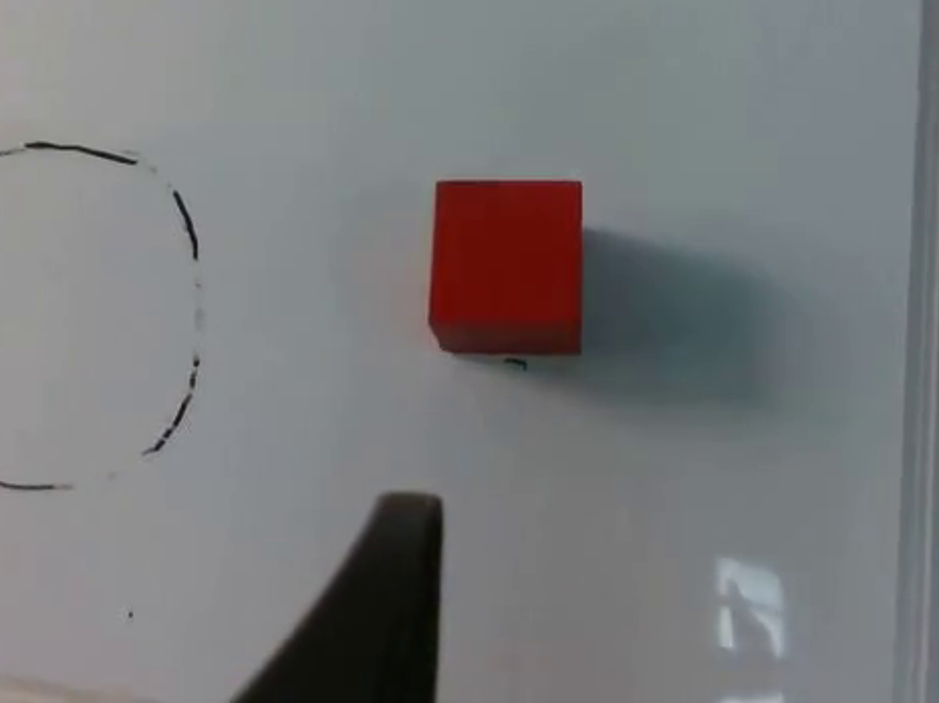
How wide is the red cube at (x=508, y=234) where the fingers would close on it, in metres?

0.048

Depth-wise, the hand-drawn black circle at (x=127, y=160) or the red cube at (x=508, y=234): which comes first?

red cube

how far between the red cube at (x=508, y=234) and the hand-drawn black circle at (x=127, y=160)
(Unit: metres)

0.168

